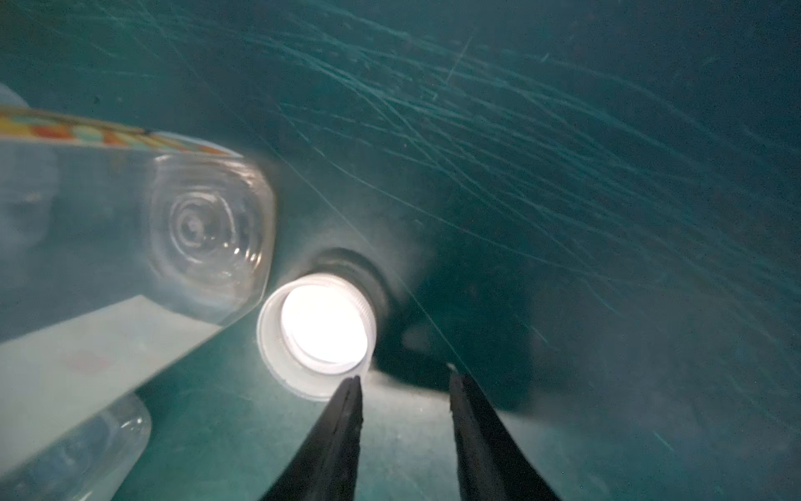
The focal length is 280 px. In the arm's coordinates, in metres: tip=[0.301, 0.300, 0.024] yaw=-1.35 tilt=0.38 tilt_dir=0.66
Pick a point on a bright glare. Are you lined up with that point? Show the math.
Bright glare: pixel (321, 320)
Going straight down, the gripper lands at: (407, 376)
Offset right in the image: about -0.033 m
Offset up in the image: about 0.019 m
Image right, in the arm's axes = (cos(yaw), sin(yaw)) = (cos(-1.35), sin(-1.35)) = (0.219, -0.976)
Image up, in the arm's axes = (-sin(yaw), cos(yaw)) = (0.976, 0.219)
Move = offset right * image right + offset up * image up = -0.033 * (0.219, -0.976) + 0.019 * (0.976, 0.219) = (0.011, 0.036) m
Goal = tip + move = (0.301, 0.300) + (0.011, 0.036) = (0.312, 0.336) m
Length of the move = sqrt(0.011^2 + 0.036^2) = 0.038 m
Lined up (within 0.02 m)? 0.038 >= 0.02, so no
